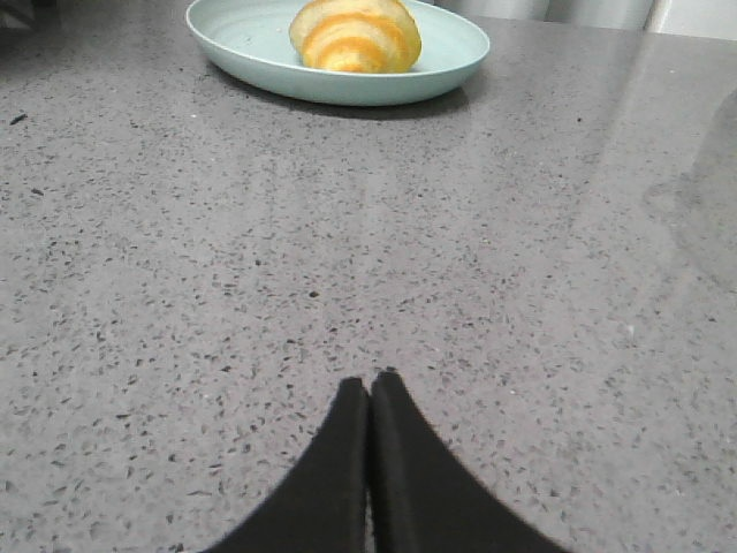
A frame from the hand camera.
1. Measure how far the spot at (667,423) and the bread @ (355,35) are from each other. I need it in mm. Number only.
262
2. Measure how far the spot at (237,436) and the spot at (394,165) are from each other. I need it in mm. Number only.
175
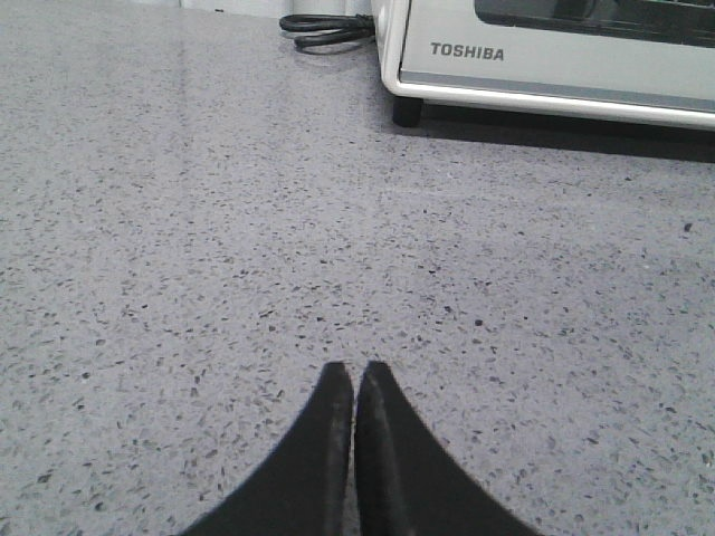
3. Measure how far the spot at (665,306) and the spot at (598,64) are from each other. I need it in mm. Number only.
150
4. Measure how far the spot at (55,288) and the spot at (399,221) are from each other. I need it in mm. Number only.
139
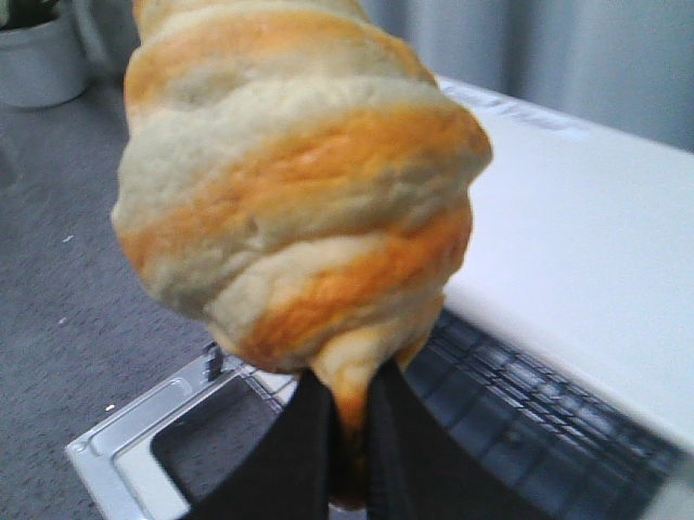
5. Measure how far the bread @ (298,207) and the spot at (18,379) are from each other. I need it in mm. Number only.
460
6. Measure how far the spot at (358,337) and the spot at (545,151) are from each other. I need it in mm. Number only.
266
